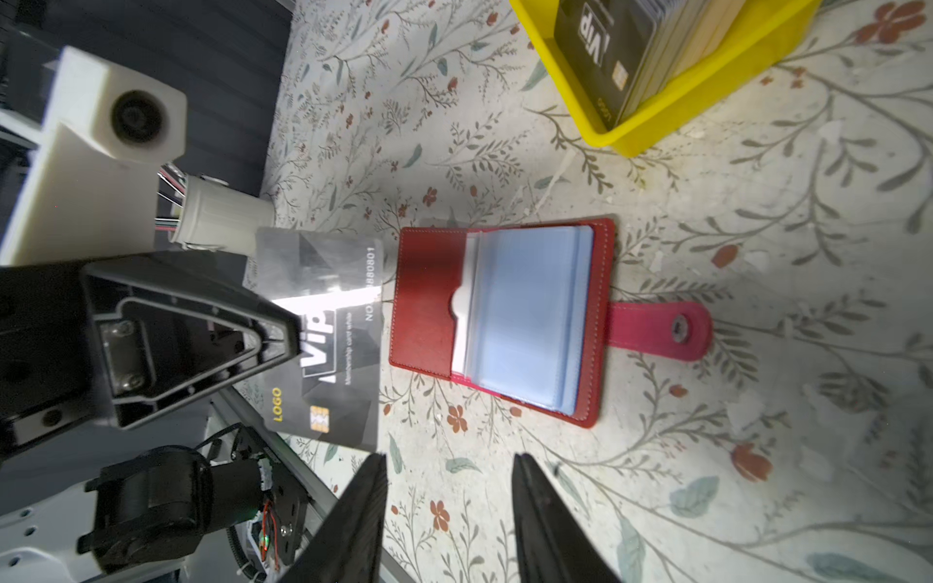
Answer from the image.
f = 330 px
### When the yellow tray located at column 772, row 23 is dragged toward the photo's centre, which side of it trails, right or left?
right

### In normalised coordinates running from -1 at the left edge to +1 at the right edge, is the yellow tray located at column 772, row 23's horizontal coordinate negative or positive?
positive

